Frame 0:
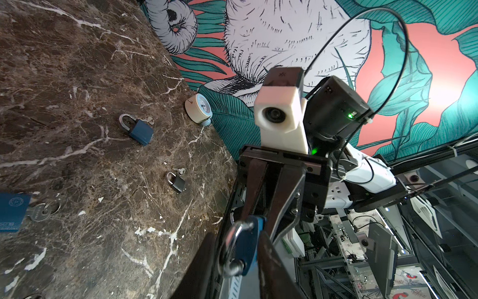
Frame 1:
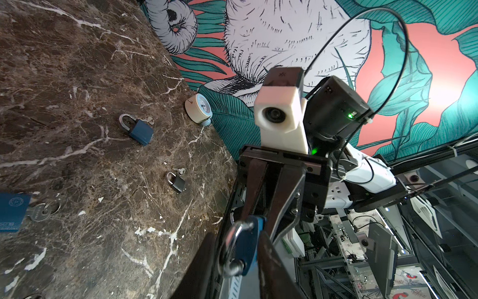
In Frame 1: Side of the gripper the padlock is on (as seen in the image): left
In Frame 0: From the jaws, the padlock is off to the left as seen in the photo.
